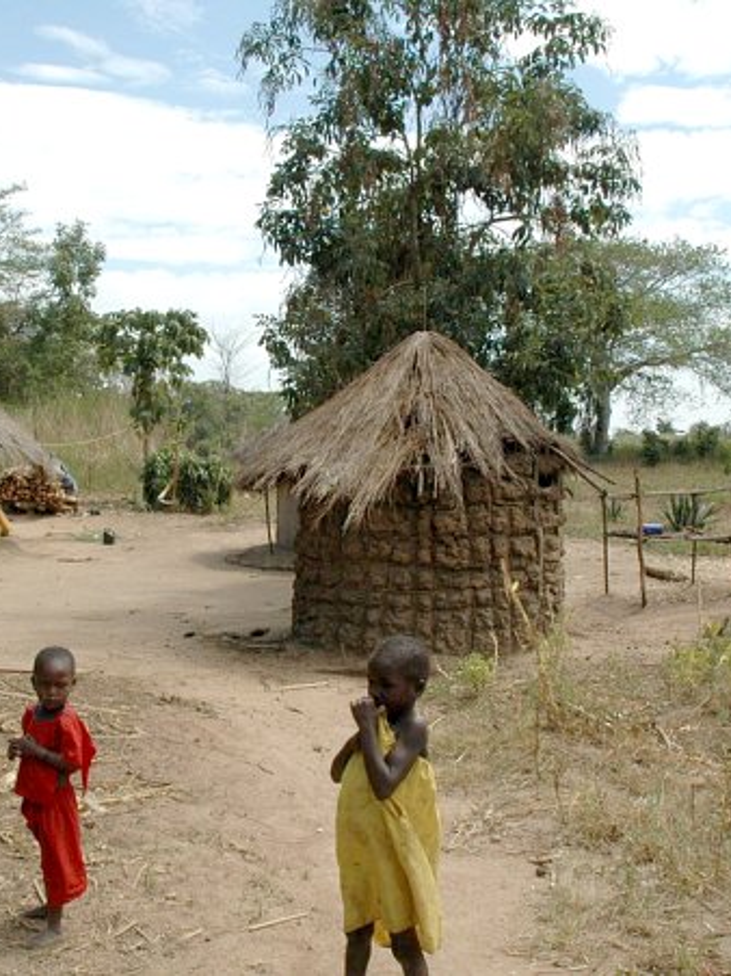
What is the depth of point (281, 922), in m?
4.141
